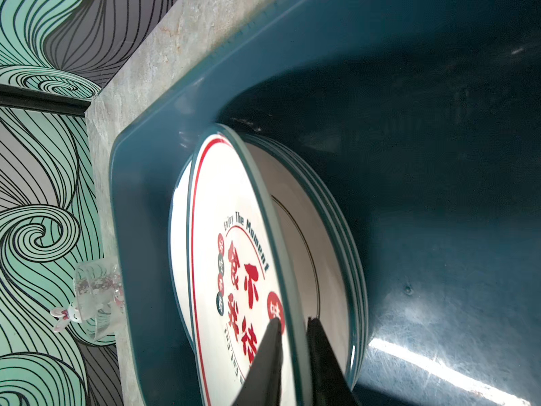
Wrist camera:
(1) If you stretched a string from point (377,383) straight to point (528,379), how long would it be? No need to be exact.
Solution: 0.07m
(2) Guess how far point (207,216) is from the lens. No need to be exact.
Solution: 0.18m
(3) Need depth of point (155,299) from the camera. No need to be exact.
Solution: 0.25m
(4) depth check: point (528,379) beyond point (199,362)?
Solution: Nope
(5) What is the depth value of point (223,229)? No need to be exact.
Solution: 0.17m
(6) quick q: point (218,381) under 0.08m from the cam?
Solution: Nope
